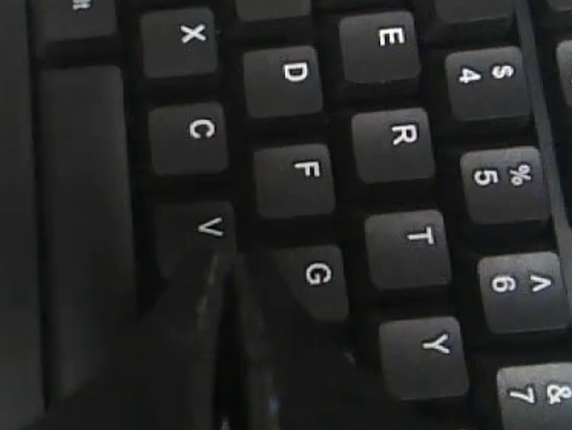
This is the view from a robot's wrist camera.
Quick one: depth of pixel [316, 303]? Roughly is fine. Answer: 14 cm.
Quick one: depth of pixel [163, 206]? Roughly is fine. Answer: 14 cm.
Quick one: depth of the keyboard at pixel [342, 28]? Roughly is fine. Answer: 14 cm.
